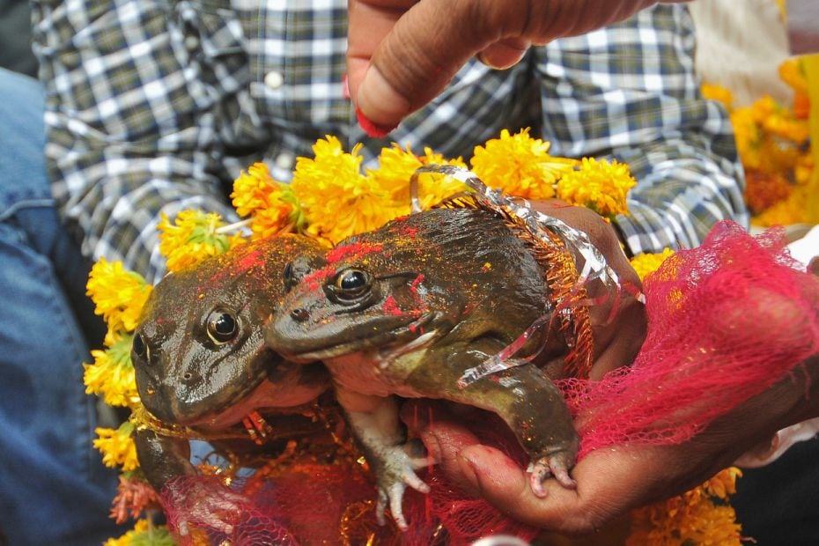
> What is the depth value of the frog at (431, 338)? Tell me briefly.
Estimated at 17.7 inches.
